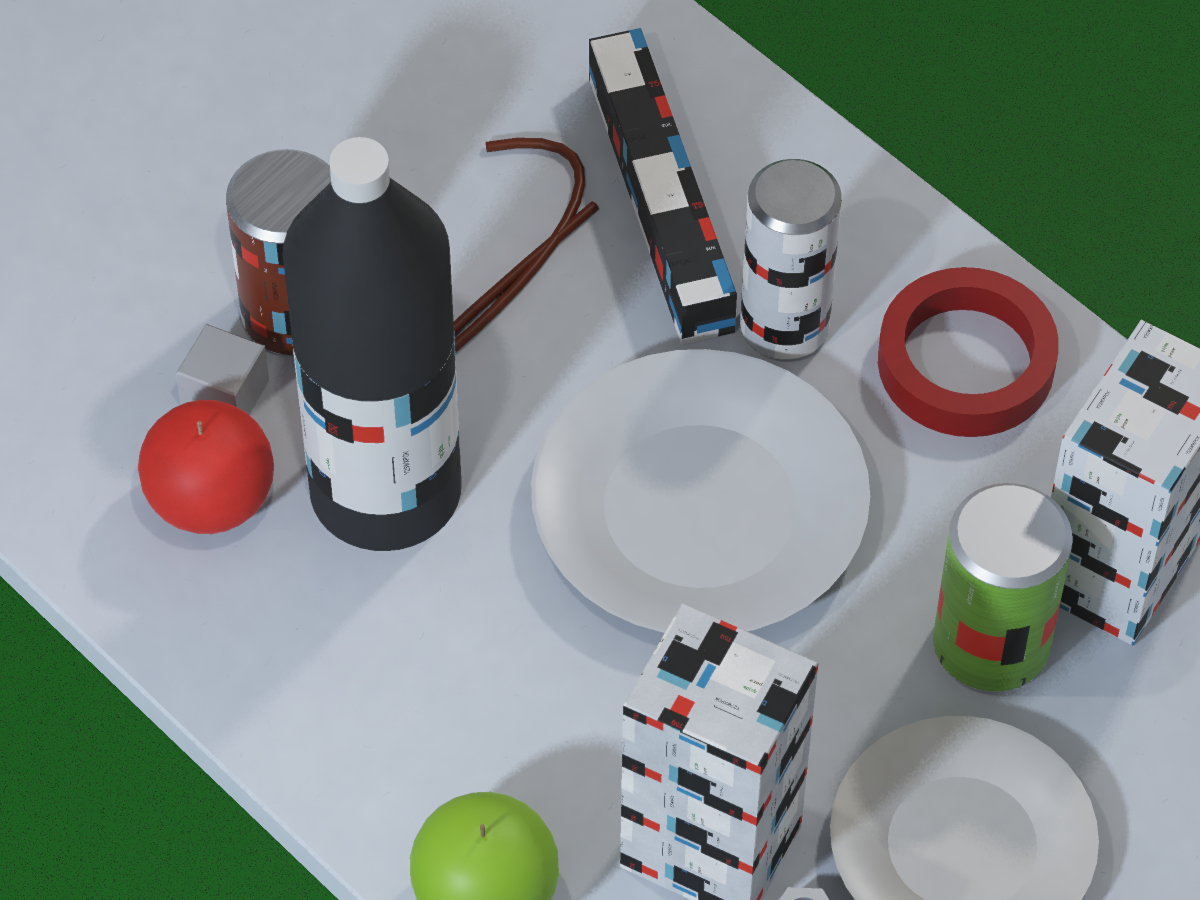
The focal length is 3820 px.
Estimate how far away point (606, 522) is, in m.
2.19
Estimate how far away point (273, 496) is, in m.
2.20
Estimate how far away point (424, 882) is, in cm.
200.7
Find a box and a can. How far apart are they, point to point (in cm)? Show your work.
Box: at (715, 759), depth ≈ 191.7 cm
Can: at (789, 258), depth ≈ 216.1 cm
Offset across the image ≈ 26.8 cm
Depth offset = 216.1 − 191.7 = 24.4 cm
Total distance = √(offset across the image² + depth offset²) = √(26.8² + 24.4²) = 36.2 cm
